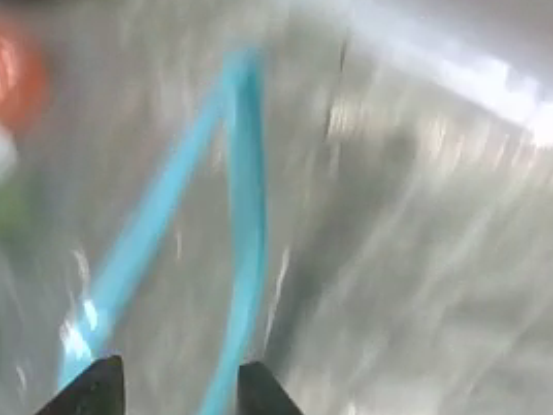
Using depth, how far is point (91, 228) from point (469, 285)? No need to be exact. That's roughly 8 in.
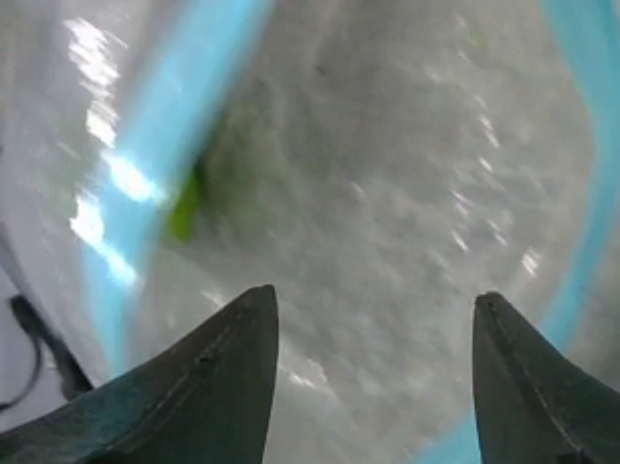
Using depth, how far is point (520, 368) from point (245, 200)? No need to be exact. That's roughly 9 in.
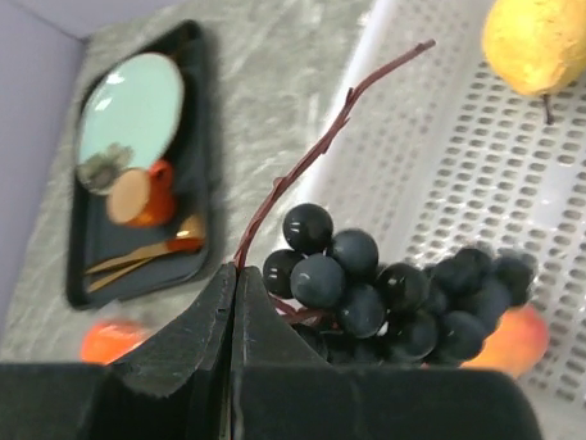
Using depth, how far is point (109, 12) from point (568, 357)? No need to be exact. That's roughly 29 in.
